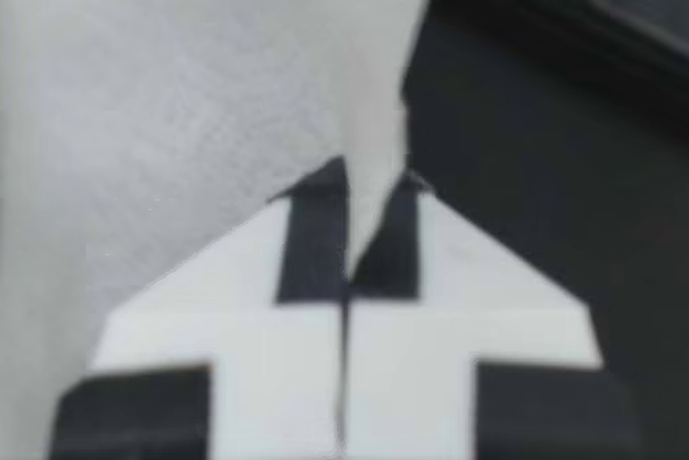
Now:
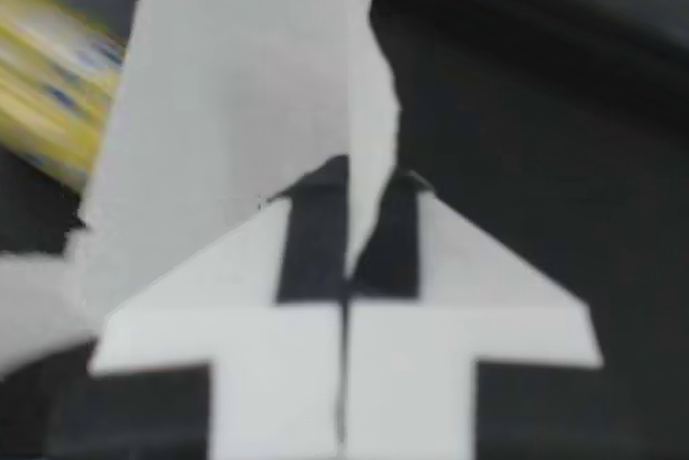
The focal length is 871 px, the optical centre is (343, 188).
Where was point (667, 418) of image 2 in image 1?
[651, 284]
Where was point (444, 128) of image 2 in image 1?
[427, 49]
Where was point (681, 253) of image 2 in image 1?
[633, 162]
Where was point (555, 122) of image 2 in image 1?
[517, 54]
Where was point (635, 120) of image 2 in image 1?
[578, 60]
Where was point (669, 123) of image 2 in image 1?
[604, 65]
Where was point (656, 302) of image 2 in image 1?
[624, 198]
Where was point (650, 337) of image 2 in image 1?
[625, 224]
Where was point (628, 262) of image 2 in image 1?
[596, 167]
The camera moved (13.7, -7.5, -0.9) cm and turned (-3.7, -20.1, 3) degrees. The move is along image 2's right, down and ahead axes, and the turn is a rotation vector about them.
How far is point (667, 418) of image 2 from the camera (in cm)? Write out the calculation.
Match in image 1: (651, 284)
Lens distortion: small
Without the rotation = (651, 284) rotated by (3.7, 20.1, -3) degrees = (1064, 213)
Disparity in x = 1064 - 667 = 397 px
Pixels from centre = 1064 - 343 = 721 px
Depth = (focal length · move right - pixels from centre · move ahead) / disparity = (871 · 13.7 - 721 · (-0.9)) / 397 = (11932.7 - (-648.9)) / 397 = 12581.6 / 397 = 31.7 cm
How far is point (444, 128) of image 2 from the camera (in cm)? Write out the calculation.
Match in image 1: (427, 49)
Lens distortion: small
Without the rotation = (427, 49) rotated by (3.7, 20.1, -3) degrees = (754, -41)
Disparity in x = 754 - 444 = 310 px
Pixels from centre = 754 - 343 = 411 px
Depth = (focal length · move right - pixels from centre · move ahead) / disparity = (871 · 13.7 - 411 · (-0.9)) / 310 = (11932.7 - (-369.9)) / 310 = 12302.6 / 310 = 39.7 cm
